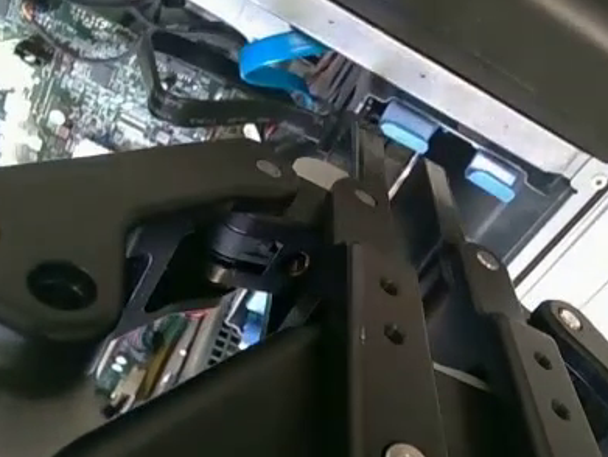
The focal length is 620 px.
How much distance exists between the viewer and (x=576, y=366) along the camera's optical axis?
0.107 metres

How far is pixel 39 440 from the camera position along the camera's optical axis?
2.68 inches

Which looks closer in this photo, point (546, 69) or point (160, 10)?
point (546, 69)

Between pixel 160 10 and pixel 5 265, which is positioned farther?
pixel 160 10

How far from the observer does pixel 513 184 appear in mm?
187

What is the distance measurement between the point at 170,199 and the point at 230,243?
18 mm

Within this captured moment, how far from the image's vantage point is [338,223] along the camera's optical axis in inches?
4.25

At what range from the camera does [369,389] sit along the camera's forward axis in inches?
2.90

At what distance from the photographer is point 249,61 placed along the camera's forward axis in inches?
7.08

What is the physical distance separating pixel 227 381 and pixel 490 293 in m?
0.056

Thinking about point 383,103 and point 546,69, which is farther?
point 383,103

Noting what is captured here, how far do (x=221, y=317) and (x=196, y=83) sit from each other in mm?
126

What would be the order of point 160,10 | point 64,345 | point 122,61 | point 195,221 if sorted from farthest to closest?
point 122,61
point 160,10
point 195,221
point 64,345

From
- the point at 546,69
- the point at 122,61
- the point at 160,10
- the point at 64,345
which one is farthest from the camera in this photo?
the point at 122,61

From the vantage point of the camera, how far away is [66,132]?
0.364 metres

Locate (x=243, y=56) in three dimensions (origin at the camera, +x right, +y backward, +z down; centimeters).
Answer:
(-1.8, -18.2, -5.1)

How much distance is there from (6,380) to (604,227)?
366 mm

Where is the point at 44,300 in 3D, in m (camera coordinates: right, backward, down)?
(-0.029, -0.072, 0.008)

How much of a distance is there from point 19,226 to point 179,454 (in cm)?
3.3

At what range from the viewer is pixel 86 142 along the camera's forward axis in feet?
1.201

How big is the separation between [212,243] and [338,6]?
8.1cm

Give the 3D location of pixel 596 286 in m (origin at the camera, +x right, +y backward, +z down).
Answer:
(0.192, -0.391, 0.039)

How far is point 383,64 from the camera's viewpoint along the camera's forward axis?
16.3 cm
